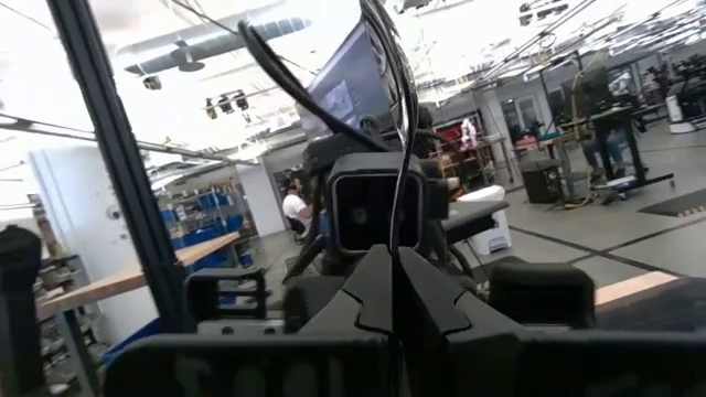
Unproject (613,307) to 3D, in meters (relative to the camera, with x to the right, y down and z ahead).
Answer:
(0.401, 0.166, 0.557)

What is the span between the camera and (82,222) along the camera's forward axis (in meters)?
3.326

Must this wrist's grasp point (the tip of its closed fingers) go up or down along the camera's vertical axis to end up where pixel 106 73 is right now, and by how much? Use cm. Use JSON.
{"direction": "up", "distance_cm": 17.5}

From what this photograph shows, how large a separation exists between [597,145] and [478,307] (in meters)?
4.853

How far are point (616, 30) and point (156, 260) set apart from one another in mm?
6131

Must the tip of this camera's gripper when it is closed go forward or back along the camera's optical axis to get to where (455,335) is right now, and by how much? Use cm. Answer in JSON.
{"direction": "back", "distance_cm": 5.0}

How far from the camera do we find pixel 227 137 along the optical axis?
190.10 inches

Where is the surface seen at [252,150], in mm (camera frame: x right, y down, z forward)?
(-1428, -686, 4909)

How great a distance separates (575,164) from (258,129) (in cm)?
402.4

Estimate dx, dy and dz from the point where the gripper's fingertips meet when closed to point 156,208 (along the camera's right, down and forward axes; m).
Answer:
(-0.266, -0.008, 0.347)

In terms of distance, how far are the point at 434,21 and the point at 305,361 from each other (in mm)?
5472

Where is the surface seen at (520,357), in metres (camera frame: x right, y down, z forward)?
(0.018, 0.017, 0.039)

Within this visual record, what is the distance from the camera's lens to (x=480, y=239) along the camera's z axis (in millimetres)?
3427

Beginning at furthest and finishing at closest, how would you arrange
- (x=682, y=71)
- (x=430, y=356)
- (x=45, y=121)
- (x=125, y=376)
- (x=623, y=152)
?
(x=682, y=71) → (x=623, y=152) → (x=45, y=121) → (x=430, y=356) → (x=125, y=376)

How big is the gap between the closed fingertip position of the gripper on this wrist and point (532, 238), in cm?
376.7

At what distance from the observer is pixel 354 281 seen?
0.263 ft

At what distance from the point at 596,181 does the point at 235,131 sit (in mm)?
4477

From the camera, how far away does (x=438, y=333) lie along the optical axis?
0.211 ft

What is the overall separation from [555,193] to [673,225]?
172.0 centimetres

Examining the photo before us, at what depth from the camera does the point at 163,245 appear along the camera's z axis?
0.457 meters

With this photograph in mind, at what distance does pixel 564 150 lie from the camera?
4.292 metres

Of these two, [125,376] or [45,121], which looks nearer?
[125,376]

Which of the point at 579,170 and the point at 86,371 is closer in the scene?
the point at 86,371

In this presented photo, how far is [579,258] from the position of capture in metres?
2.710

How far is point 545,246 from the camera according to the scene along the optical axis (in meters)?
3.162

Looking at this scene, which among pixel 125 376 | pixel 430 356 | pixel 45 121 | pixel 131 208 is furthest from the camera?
pixel 45 121

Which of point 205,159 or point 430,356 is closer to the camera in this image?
point 430,356
